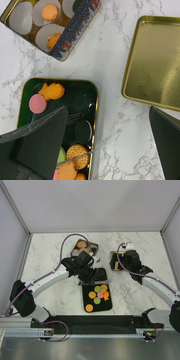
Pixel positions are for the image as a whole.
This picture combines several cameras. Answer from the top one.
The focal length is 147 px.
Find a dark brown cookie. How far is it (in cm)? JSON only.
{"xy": [83, 131], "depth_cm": 28.1}
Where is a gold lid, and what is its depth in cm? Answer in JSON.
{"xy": [177, 64], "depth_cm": 27.7}
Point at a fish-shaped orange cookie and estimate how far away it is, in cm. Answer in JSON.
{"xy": [51, 91], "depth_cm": 31.3}
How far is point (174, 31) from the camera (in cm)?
28.7
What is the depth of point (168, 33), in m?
0.289
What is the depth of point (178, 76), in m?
0.274
